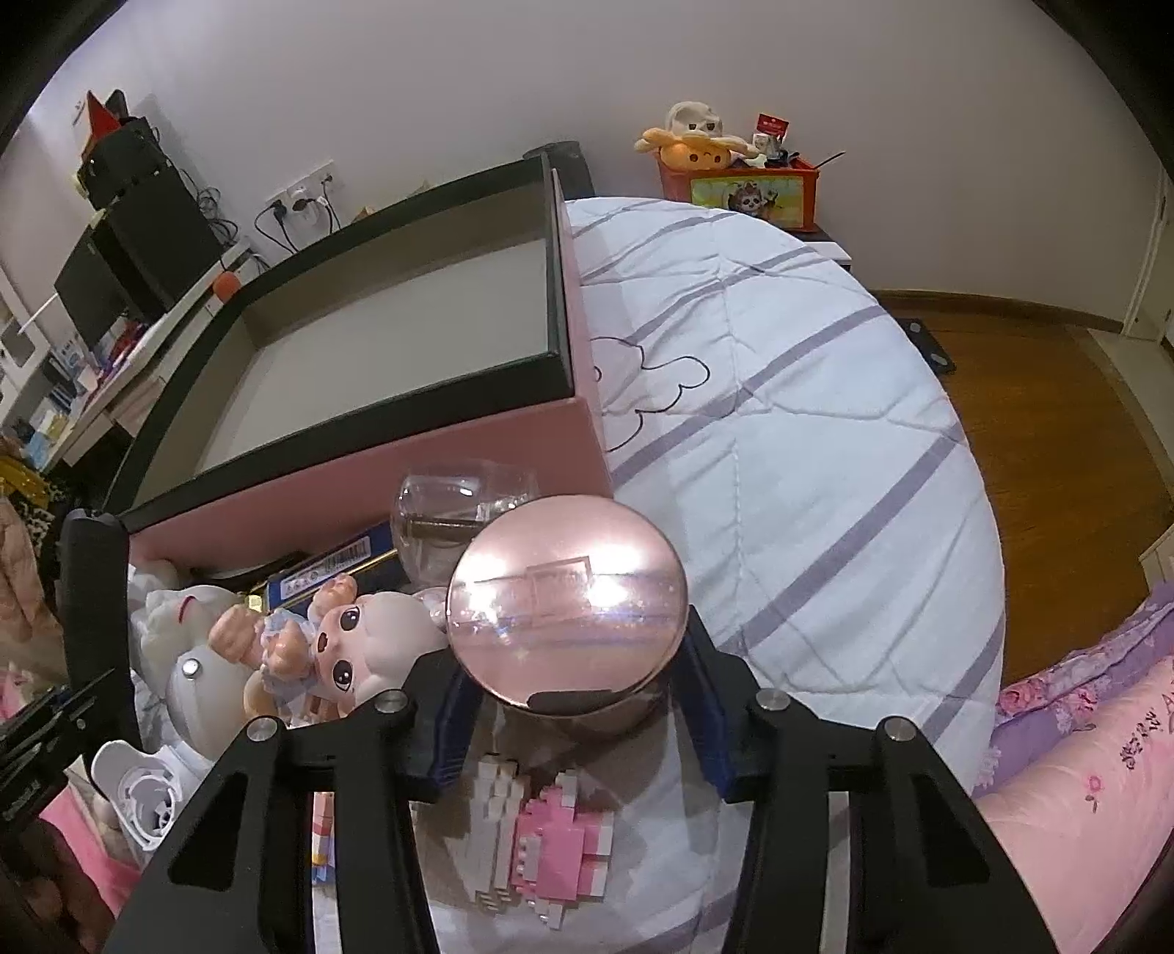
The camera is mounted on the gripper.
**Question:** From the camera's view, to catch the big-eyed doll before it topples sideways into the pink brick model, put the support on its right or left side?
a: left b: right
**Answer:** b

**Question:** If the camera panned left, would the big-eyed doll's distance from the centre of the view grow?
a: yes b: no
**Answer:** b

**Question:** Trimming the image upward from its lower edge, which of the big-eyed doll or the pink brick model is the last to be trimmed off?
a: the pink brick model b: the big-eyed doll
**Answer:** b

